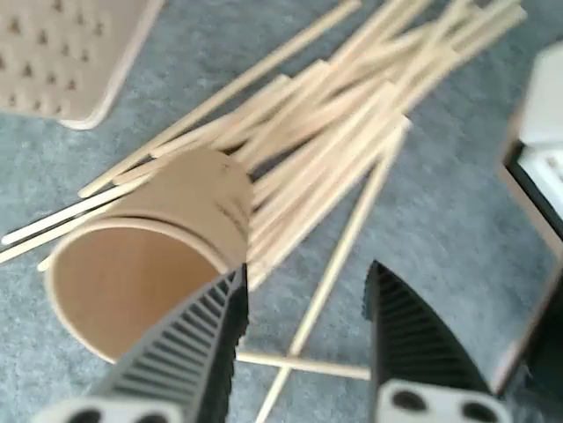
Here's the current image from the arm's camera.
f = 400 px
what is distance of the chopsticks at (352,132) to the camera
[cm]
21.2 centimeters
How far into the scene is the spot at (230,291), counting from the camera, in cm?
10.5 centimeters
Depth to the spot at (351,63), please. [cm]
20.8 centimeters
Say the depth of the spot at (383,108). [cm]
20.6 centimeters
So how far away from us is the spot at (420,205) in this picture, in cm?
22.1 centimeters
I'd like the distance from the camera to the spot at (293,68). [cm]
21.9 centimeters
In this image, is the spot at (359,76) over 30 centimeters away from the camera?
Nope
